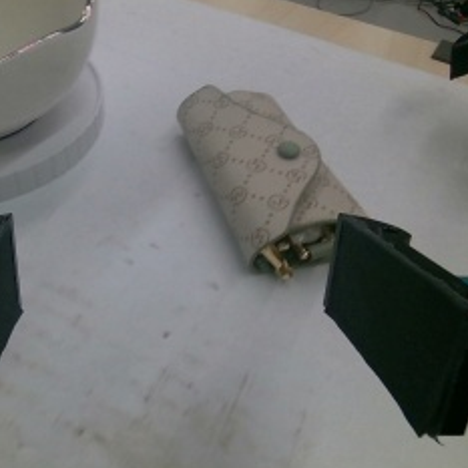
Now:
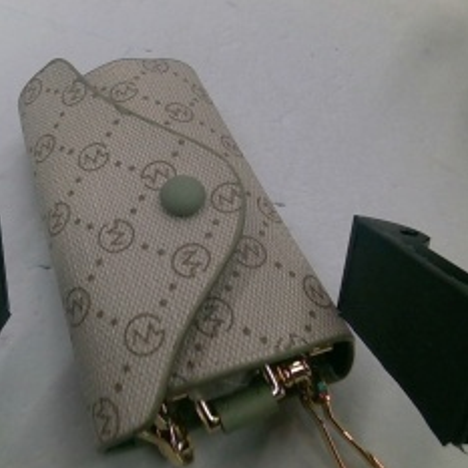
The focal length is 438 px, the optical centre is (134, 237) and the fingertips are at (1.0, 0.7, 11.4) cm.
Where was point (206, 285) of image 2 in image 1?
[305, 185]
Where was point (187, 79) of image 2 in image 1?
[275, 104]
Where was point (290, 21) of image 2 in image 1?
[324, 83]
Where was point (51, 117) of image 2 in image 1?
[207, 113]
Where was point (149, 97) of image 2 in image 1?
[260, 108]
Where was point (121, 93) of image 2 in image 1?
[246, 105]
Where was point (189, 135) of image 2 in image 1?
[287, 125]
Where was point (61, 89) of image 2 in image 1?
[212, 100]
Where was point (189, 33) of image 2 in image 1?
[263, 83]
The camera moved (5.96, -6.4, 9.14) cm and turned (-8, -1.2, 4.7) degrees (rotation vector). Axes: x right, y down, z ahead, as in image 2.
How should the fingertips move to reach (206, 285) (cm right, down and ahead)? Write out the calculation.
In image 1: (305, 185)
Lens distortion: small
With the camera's turn undone = (305, 185) rotated by (8, 1.2, -4.7) degrees = (313, 106)
Shift in y = 106 − 285 = -179 px
Pixels from centre = 106 − 237 = -131 px
Depth = (focal length × move down − pixels from centre × move ahead) ÷ shift = (438 × (-6.4) − (-131) × 9.14) ÷ (-179) = (-2803.2 − (-1197.34)) ÷ (-179) = -1605.86 ÷ (-179) = 9.0 cm
Right of the camera = (x − centre x) × depth ÷ focal length = (206 − 134) × 9.0 ÷ 438 = 1.5 cm
Down from the camera = (y − centre y) × depth ÷ focal length = (285 − 237) × 9.0 ÷ 438 = 1.0 cm
From the fingertips = (right, down, depth) − fingertips = (1.5, 1.0, 9.0) − (1.0, 0.7, 11.4) = (0.5, 0.3, -2.4) cm
Is that point where the fingertips would close? yes
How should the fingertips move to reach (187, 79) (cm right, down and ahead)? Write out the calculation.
In image 1: (275, 104)
Lens distortion: small
With the camera's turn undone = (275, 104) rotated by (8, 1.2, -4.7) degrees = (279, 20)
Shift in x = 279 − 187 = 92 px
Pixels from centre = 279 − 134 = 145 px
Depth = (focal length × move right − pixels from centre × move ahead) ÷ shift = (438 × 5.96 − 145 × 9.14) ÷ 92 = (2610.48 − 1325.3) ÷ 92 = 1285.18 ÷ 92 = 14.0 cm
Right of the camera = (x − centre x) × depth ÷ focal length = (187 − 134) × 14.0 ÷ 438 = 1.7 cm
Down from the camera = (y − centre y) × depth ÷ focal length = (79 − 237) × 14.0 ÷ 438 = -5.1 cm
From the fingertips = (right, down, depth) − fingertips = (1.7, -5.1, 14.0) − (1.0, 0.7, 11.4) = (0.7, -5.8, 2.6) cm
Is that point where the fingertips would close? no
